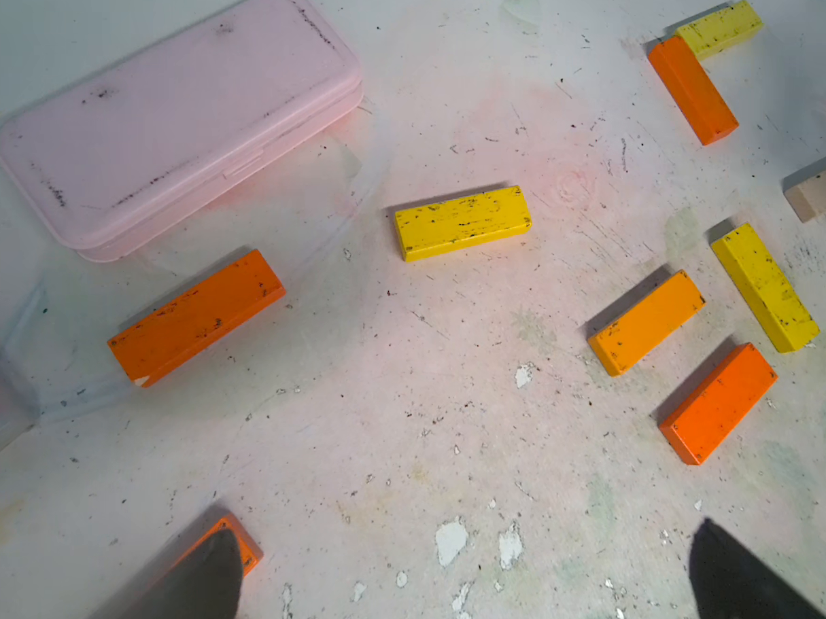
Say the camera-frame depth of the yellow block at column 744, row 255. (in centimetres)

33.4 cm

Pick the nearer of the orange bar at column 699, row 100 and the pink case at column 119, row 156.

the pink case

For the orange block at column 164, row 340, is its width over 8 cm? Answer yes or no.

no

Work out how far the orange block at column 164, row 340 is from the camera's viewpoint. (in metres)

0.250 m

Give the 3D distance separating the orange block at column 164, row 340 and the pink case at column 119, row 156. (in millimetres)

100 mm

